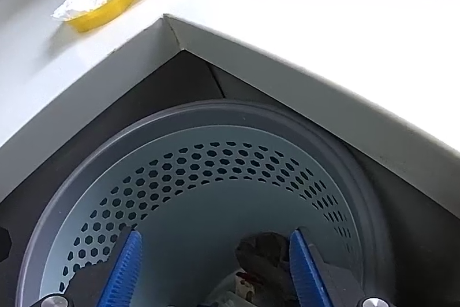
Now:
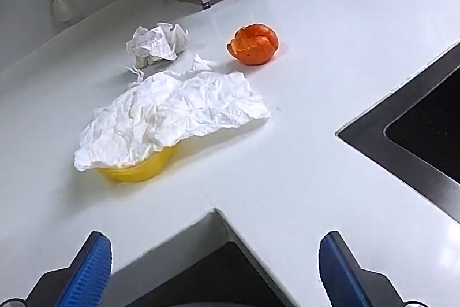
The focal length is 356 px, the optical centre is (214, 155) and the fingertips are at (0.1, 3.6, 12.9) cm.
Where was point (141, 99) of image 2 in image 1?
out of view
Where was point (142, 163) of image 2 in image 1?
[106, 5]
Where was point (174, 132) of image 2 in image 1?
out of view
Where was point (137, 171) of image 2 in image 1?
[101, 12]
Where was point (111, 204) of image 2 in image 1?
[81, 43]
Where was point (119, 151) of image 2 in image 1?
[88, 3]
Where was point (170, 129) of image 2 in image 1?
out of view
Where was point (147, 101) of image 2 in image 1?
out of view
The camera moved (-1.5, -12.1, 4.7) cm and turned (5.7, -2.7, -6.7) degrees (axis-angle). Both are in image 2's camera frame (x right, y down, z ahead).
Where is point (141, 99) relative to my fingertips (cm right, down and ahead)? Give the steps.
Same point in image 1: out of view, so can't triangulate
Estimated depth ~ 32.1 cm
Right of the camera ~ -6.7 cm
Down from the camera ~ -5.2 cm
From the fingertips = (right, down, depth) - fingertips = (-6.7, -5.2, 32.1) - (0.1, 3.6, 12.9) = (-6.8, -8.8, 19.2) cm
Between the fingers? no
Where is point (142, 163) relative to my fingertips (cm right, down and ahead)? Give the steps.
Same point in image 1: (106, 5)
Lens distortion: too large to triangulate
Estimated depth ~ 25.6 cm
Right of the camera = (x - centre x) * depth / focal length = (142 - 214) * 25.6 / 356 = -5.2 cm
Down from the camera = (y - centre y) * depth / focal length = (163 - 155) * 25.6 / 356 = 0.6 cm
From the fingertips = (right, down, depth) - fingertips = (-5.2, 0.6, 25.6) - (0.1, 3.6, 12.9) = (-5.3, -3.0, 12.7) cm
Between the fingers? no
